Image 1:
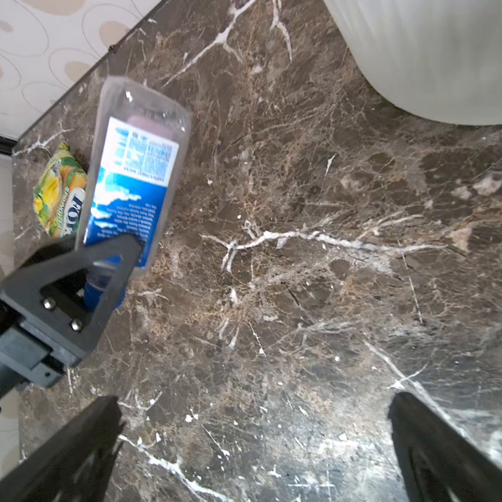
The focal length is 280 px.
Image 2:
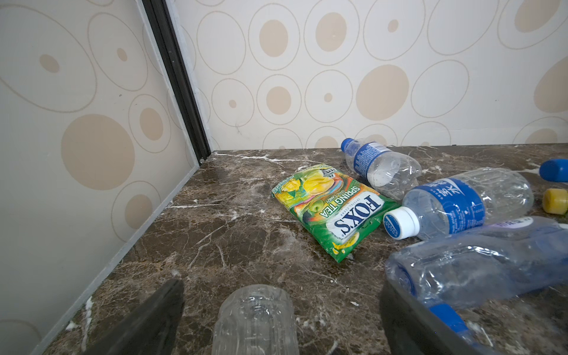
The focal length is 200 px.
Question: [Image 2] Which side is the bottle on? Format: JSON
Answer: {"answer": "right"}

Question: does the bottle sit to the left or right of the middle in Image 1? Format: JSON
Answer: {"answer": "left"}

